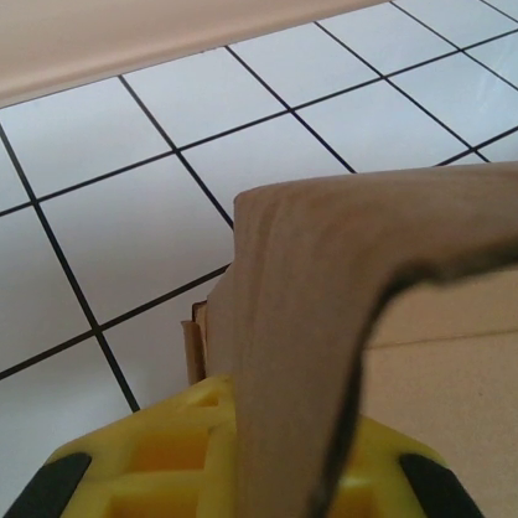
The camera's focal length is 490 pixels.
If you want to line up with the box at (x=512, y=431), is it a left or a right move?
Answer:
right
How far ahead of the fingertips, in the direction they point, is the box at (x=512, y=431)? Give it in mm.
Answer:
84
